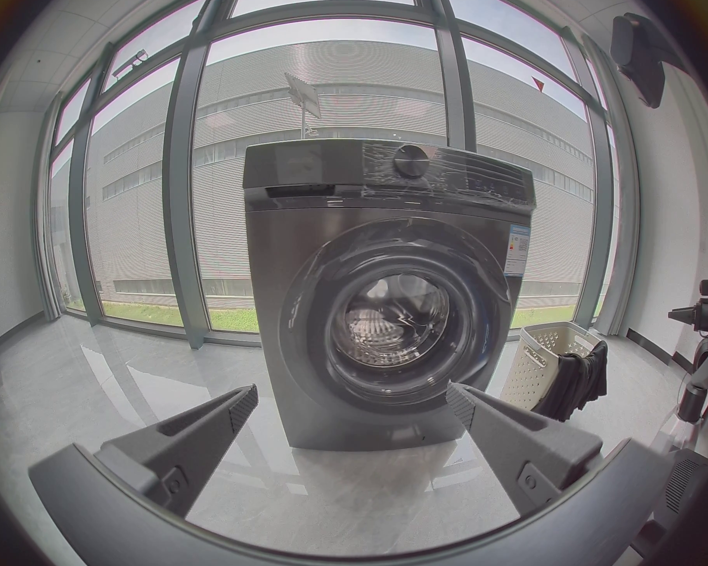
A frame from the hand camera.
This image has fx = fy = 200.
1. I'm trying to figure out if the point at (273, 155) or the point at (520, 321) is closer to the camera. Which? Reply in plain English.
It looks like the point at (273, 155) is nearer.
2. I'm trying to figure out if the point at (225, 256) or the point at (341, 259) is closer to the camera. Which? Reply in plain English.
It looks like the point at (341, 259) is nearer.
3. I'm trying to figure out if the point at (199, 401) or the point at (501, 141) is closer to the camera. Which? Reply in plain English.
It looks like the point at (199, 401) is nearer.
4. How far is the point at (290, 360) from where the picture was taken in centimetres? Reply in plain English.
Roughly 37.1 centimeters.
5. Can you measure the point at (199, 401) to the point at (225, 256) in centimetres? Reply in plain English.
The distance is about 75.5 centimeters.
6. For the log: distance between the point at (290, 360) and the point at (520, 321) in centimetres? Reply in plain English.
It comes to 156.5 centimeters.
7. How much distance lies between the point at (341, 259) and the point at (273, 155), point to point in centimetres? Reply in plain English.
~21.7 centimeters
